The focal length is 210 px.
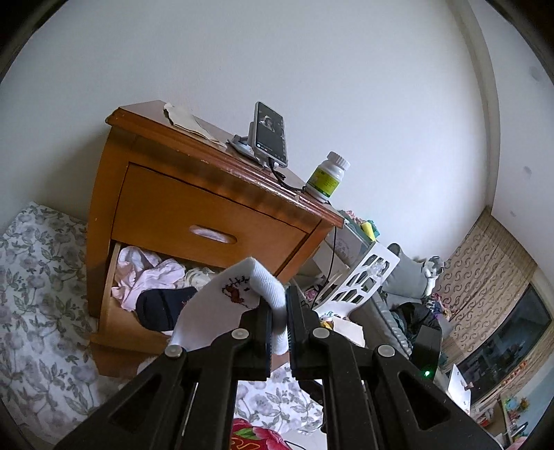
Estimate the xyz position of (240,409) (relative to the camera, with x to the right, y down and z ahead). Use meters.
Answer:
(-0.093, 0.452, 0.421)

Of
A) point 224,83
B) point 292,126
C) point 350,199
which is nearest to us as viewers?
point 224,83

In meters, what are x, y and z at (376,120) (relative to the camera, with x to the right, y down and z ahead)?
(0.442, -0.517, 0.752)

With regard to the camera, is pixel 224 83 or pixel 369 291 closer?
pixel 224 83

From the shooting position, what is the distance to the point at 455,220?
1.832 m

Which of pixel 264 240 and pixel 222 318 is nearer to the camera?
pixel 222 318

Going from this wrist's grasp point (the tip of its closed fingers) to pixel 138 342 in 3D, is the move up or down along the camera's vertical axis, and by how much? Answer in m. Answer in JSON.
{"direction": "down", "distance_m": 0.146}

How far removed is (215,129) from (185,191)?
0.293 meters

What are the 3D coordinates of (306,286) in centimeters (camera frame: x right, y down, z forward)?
(18.3, 28.9, 124.4)

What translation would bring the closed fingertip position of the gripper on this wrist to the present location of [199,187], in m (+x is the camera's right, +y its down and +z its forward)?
(-0.120, -0.115, 0.184)

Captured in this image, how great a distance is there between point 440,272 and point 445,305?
5.884 feet

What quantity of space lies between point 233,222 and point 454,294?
3.936 m

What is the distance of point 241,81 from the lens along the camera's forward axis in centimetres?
51.3

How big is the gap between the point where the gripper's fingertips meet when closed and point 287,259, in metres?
0.369

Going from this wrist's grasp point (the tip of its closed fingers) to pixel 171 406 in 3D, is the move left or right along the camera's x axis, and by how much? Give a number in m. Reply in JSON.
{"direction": "left", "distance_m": 0.031}

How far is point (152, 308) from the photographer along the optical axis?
1.086 ft

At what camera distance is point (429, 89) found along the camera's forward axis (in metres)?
0.707

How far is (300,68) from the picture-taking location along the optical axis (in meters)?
0.538

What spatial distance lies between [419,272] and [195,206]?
1967 mm

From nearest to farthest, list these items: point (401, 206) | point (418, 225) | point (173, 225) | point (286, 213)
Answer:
point (173, 225) → point (286, 213) → point (401, 206) → point (418, 225)

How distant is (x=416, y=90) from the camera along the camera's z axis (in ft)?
2.287

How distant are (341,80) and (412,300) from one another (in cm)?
186.6

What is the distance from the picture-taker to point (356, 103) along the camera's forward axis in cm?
67.8

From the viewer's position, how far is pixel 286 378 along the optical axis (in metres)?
0.590

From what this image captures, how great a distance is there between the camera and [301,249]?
1.591ft

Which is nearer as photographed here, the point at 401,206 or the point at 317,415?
the point at 317,415

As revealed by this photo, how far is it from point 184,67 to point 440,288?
164.55 inches
